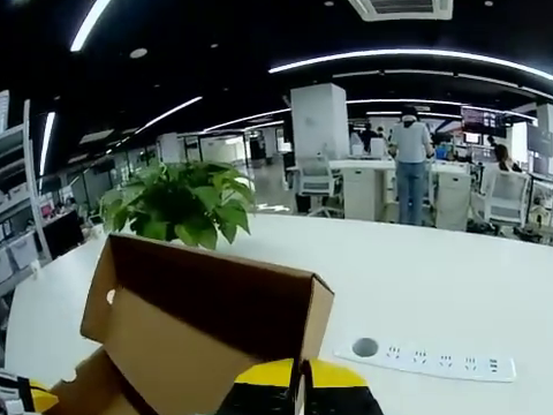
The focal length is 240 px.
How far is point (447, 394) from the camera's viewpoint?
17.9 cm

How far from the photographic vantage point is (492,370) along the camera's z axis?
0.587ft

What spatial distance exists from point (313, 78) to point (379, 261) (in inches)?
211.20

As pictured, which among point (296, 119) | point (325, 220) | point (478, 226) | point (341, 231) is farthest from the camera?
point (296, 119)

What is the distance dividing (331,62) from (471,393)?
5109 mm

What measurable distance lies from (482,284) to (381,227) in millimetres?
421

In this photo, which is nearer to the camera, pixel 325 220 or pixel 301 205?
pixel 325 220

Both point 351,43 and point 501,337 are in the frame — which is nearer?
point 501,337

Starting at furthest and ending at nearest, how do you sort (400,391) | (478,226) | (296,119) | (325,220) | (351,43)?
1. (296,119)
2. (351,43)
3. (478,226)
4. (325,220)
5. (400,391)

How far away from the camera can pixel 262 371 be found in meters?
0.09

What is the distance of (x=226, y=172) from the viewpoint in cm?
55.3

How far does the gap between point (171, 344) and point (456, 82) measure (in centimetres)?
622.8

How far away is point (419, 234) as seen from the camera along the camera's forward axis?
0.68 m

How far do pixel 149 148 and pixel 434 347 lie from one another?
674.2 cm

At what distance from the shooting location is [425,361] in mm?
245

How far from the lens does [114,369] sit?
0.751 ft

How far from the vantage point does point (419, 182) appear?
7.385 feet

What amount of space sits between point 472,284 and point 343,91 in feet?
19.42

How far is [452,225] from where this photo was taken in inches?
91.77

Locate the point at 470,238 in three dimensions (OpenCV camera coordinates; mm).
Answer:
(623, 73, 600)

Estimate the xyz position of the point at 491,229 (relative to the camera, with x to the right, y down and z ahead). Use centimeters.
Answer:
(224.8, 13.0, 182.5)

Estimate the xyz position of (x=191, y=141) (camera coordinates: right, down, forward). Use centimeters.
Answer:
(-203.4, -163.5, 547.1)

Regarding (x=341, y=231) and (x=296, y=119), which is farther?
(x=296, y=119)
